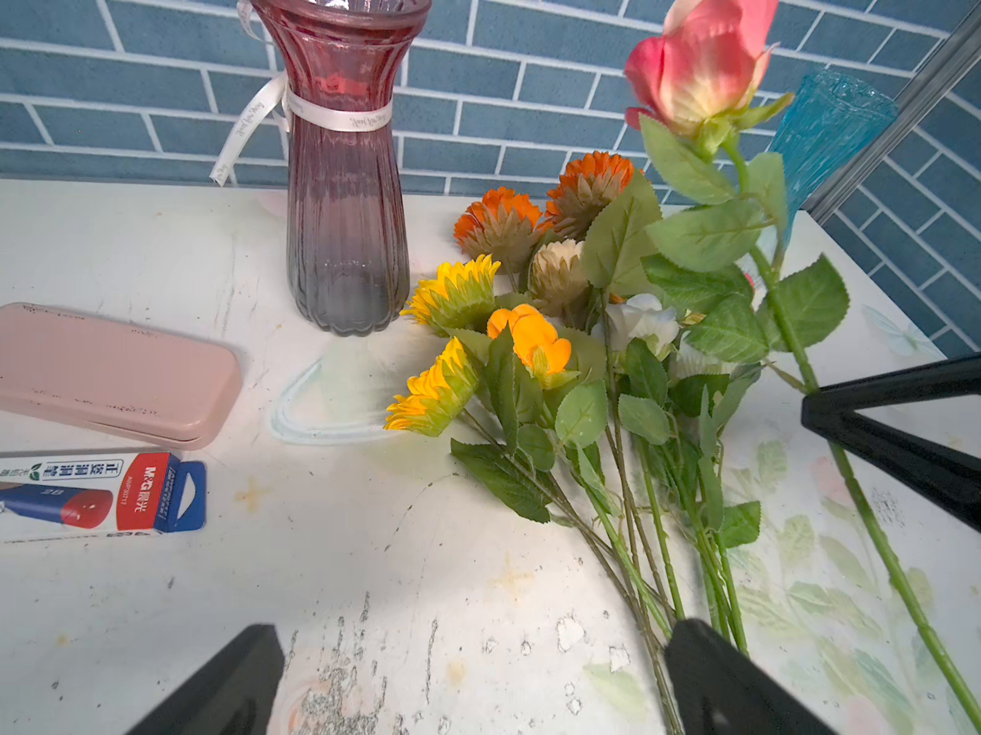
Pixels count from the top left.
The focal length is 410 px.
<question>Please report the distance between the fingertips and the plum vase at (347,211).</question>
<answer>26.3 cm</answer>
